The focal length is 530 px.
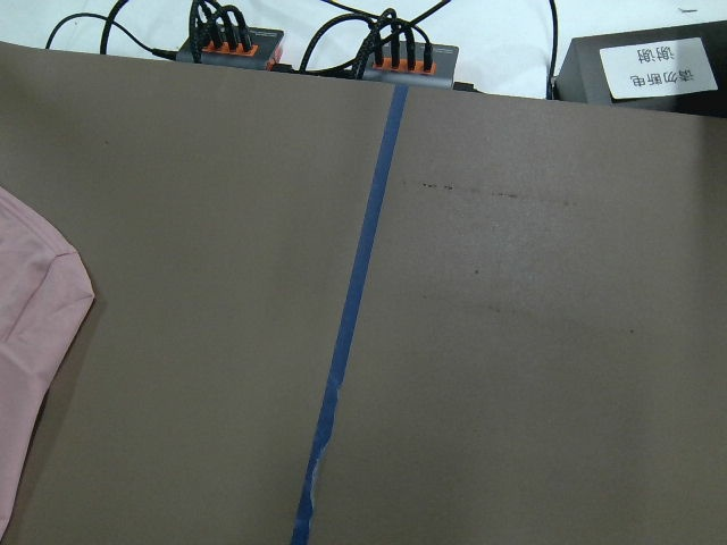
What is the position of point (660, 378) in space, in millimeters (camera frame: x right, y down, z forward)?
(177, 65, 314)

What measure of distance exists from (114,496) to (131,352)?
90 millimetres

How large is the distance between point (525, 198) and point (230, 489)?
0.875ft

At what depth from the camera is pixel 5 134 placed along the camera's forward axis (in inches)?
16.40

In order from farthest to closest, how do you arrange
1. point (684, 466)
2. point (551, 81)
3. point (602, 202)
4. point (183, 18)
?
point (183, 18)
point (551, 81)
point (602, 202)
point (684, 466)

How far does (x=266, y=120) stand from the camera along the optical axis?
39.5 cm

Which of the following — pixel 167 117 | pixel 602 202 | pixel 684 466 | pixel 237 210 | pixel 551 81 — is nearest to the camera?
pixel 684 466

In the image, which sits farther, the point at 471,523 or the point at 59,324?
the point at 59,324

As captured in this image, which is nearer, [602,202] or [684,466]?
[684,466]

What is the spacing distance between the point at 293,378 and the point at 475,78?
33.9 cm

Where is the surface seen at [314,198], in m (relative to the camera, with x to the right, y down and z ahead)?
(-0.036, -0.052, 0.372)

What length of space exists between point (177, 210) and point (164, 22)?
30.7 cm

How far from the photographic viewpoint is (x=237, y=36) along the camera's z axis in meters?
0.50

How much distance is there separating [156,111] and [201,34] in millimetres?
123

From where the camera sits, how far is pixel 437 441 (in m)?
0.32

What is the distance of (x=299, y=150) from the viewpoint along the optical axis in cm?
38.5

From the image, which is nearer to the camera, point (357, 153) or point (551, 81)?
point (357, 153)

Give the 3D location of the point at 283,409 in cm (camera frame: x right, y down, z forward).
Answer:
(-5.1, 8.7, 33.0)

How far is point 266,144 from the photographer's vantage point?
389mm

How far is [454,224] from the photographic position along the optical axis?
35.5cm

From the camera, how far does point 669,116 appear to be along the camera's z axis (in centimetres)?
36.4

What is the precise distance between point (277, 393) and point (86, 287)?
0.16m

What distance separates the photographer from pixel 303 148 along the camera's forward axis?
385 millimetres
